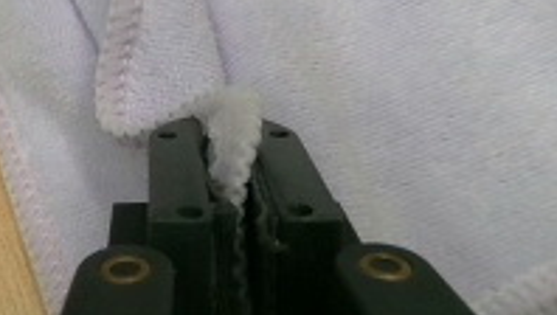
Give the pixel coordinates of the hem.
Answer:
(234, 139)

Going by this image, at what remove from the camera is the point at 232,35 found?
132mm

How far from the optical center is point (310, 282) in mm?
82

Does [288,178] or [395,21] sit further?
[395,21]

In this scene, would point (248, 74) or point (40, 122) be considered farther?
point (248, 74)

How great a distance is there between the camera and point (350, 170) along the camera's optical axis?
0.398 ft

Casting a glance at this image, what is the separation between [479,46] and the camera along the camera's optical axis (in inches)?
5.33

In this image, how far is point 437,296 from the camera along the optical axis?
0.070m

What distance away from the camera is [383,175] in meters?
0.121

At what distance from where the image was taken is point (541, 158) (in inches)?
4.91

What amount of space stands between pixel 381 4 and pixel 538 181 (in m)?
0.048

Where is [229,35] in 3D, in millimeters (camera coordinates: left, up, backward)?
(11, 27, -132)

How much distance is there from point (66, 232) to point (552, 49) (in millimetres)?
104

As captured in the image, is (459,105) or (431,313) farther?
(459,105)

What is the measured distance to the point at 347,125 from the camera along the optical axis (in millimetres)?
125

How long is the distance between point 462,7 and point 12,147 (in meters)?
0.098

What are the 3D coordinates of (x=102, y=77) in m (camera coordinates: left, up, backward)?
(0.035, 0.016, -0.117)

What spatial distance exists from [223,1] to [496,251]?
74mm
